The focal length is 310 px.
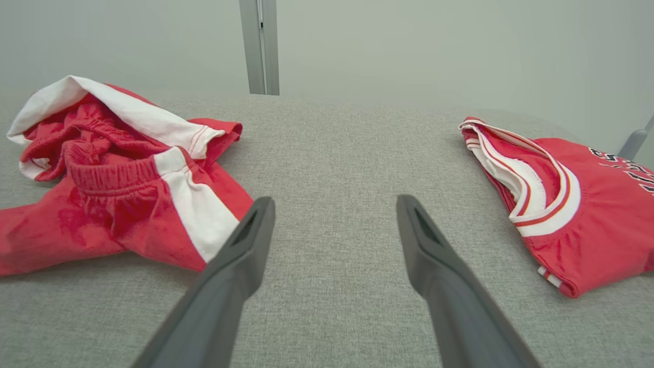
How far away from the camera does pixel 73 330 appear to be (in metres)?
0.167

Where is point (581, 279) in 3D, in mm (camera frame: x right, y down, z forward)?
(162, 61, 192)

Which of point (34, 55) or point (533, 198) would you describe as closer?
point (533, 198)

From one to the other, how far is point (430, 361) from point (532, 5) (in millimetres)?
756

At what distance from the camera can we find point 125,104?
249mm

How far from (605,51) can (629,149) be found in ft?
1.021

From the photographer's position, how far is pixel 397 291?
198 millimetres

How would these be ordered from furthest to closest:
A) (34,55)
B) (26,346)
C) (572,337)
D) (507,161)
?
(34,55), (507,161), (572,337), (26,346)

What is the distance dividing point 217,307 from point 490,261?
21.1 centimetres

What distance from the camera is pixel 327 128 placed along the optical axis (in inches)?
14.10

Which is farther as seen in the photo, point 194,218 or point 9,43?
point 9,43

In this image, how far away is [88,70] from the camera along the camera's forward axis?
0.741m

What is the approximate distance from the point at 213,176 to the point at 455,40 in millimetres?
651

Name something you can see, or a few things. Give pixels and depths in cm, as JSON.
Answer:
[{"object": "garment", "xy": [113, 194], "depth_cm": 17.3}, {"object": "jersey", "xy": [595, 218], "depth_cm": 23.3}]

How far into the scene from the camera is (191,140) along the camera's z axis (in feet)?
0.801

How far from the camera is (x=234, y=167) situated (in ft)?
0.920

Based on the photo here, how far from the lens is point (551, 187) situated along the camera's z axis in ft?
0.845

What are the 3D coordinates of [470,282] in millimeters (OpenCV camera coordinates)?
(33, 23, 71)
